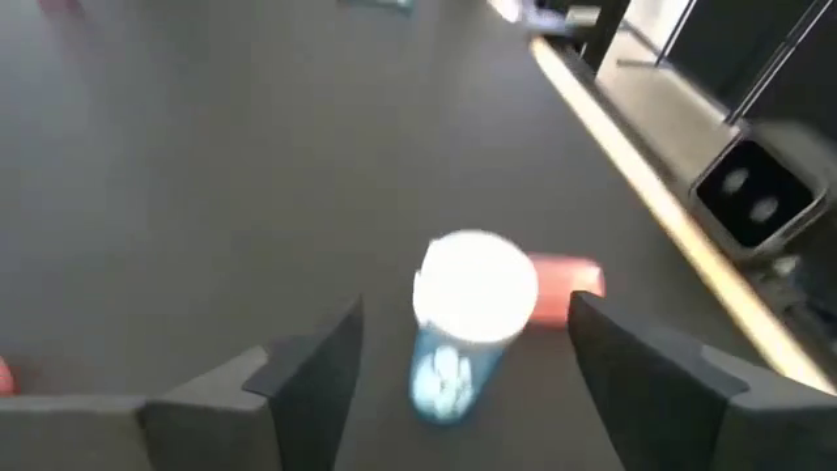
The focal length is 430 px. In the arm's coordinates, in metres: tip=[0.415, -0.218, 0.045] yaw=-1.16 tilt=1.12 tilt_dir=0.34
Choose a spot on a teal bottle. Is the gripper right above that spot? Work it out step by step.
Teal bottle: at (466, 321)
Spot straight below the gripper: (461, 313)
Offset right in the image ~ 0.000 m
Offset up in the image ~ -0.005 m
Image right, in the arm's axes = (cos(yaw), sin(yaw)) = (cos(-1.16), sin(-1.16)) = (0.399, -0.917)
Image up, in the arm's axes = (-sin(yaw), cos(yaw)) = (0.917, 0.399)
Move = offset right * image right + offset up * image up = 0.000 * (0.399, -0.917) + (-0.005) * (0.917, 0.399) = (-0.005, -0.002) m
Target = tip + move = (0.415, -0.218) + (-0.005, -0.002) = (0.410, -0.220) m
Distance to move = sqrt((-0.005)**2 + (-0.002)**2) = 0.005 m
Lined up (within 0.02 m)? 0.005 < 0.02, so yes
